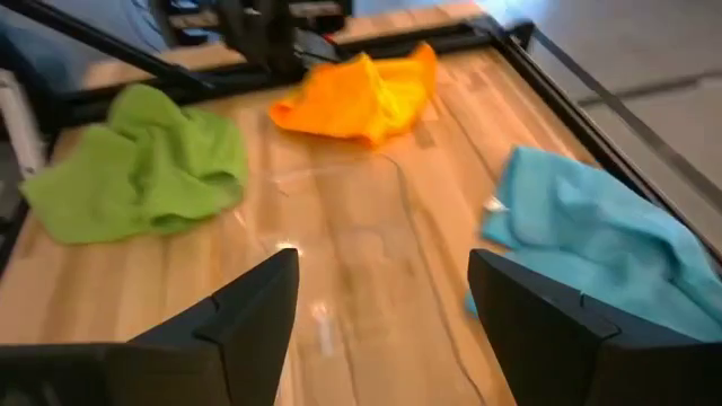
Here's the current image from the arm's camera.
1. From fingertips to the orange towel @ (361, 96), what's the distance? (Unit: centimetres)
43.3 centimetres
